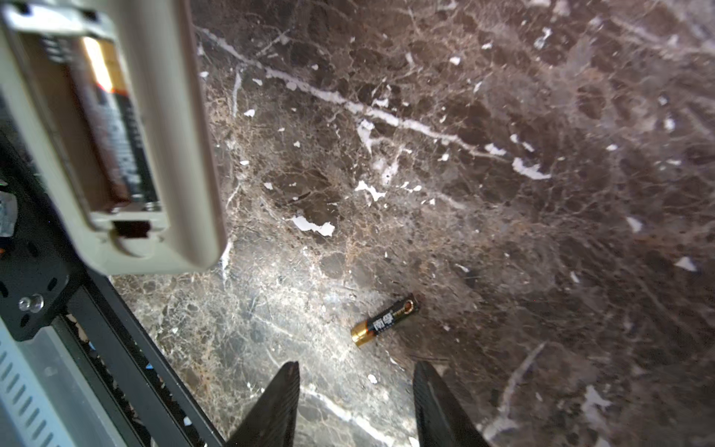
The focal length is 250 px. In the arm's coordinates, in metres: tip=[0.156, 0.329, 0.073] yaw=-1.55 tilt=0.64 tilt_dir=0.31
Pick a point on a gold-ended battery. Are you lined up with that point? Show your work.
Gold-ended battery: at (378, 323)
Going straight down, the gripper lands at: (371, 338)
Error right in the picture ≈ 0.005 m
Error up in the picture ≈ 0.008 m
Picture right, in the arm's axes = (cos(yaw), sin(yaw)) = (cos(-1.55), sin(-1.55)) = (0.021, -1.000)
Picture up, in the arm's axes = (-sin(yaw), cos(yaw)) = (1.000, 0.021)
Move = error right · picture right + error up · picture up = 0.005 · (0.021, -1.000) + 0.008 · (1.000, 0.021) = (0.008, -0.005) m
Target = tip + move = (0.156, 0.329) + (0.008, -0.005) = (0.164, 0.324) m
Distance to move = √(0.008² + (-0.005)²) = 0.009 m
Lined up (within 0.02 m)? 0.009 < 0.02, so yes
